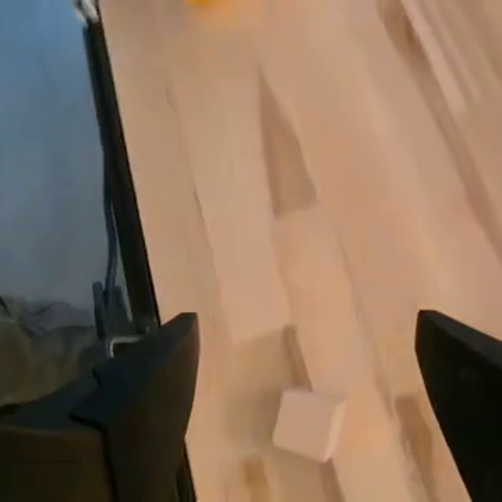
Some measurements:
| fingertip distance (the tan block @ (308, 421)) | 7 inches |
